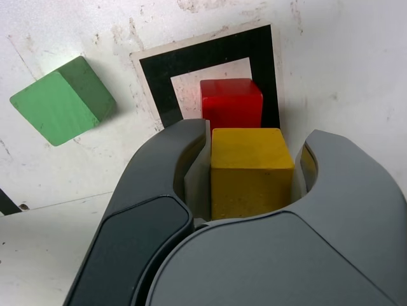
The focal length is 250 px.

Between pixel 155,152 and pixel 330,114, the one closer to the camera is pixel 155,152.
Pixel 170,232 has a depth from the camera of 7 cm.
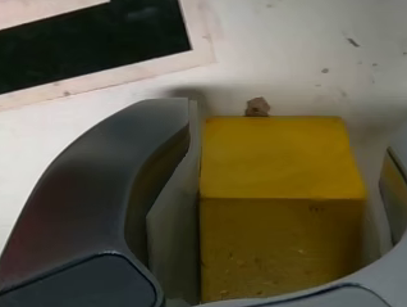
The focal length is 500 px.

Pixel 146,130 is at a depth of 10 cm.
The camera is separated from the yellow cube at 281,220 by 11 cm.
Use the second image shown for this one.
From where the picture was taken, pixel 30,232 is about 8 cm away.
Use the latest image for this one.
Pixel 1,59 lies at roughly 14 cm from the camera.
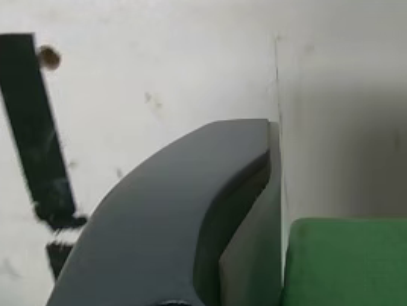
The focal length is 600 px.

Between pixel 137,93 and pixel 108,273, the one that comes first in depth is pixel 108,273.
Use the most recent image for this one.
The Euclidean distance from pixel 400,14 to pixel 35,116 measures 15 cm.
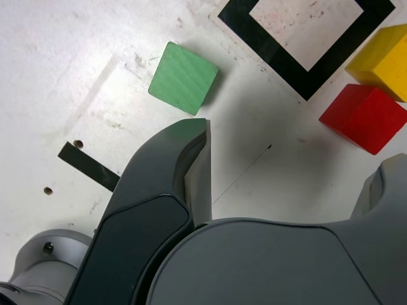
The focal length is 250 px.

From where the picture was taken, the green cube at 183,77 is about 18 cm away.
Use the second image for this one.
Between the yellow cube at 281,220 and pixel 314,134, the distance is 3 cm.
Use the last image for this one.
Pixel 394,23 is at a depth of 20 cm.
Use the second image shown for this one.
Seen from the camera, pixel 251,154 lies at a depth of 13 cm.
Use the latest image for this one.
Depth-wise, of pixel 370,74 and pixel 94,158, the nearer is pixel 370,74.
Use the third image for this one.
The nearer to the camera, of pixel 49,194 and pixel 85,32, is pixel 85,32.
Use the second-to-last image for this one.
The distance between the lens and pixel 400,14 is 20 cm.
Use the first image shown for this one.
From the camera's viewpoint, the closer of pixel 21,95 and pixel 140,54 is pixel 21,95.
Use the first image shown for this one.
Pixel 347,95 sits 20 cm from the camera.
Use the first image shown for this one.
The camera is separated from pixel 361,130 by 22 cm.
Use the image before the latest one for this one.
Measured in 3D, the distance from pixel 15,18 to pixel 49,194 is 7 cm.
